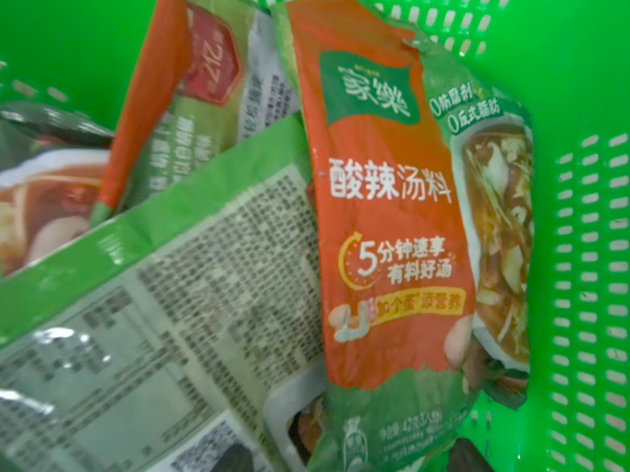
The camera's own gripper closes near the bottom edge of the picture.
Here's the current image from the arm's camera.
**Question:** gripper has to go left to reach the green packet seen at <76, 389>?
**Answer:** Yes.

